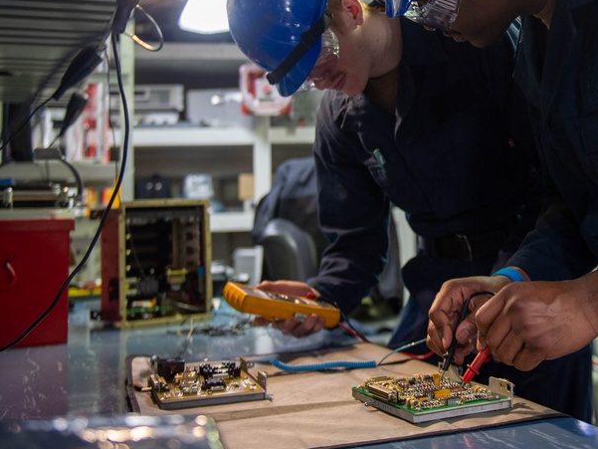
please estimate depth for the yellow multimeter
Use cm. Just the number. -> 175
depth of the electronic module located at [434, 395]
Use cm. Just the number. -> 124
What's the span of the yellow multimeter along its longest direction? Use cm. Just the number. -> 19
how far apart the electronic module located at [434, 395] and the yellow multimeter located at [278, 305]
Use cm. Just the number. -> 56
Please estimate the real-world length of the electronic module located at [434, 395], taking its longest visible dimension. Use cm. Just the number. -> 19
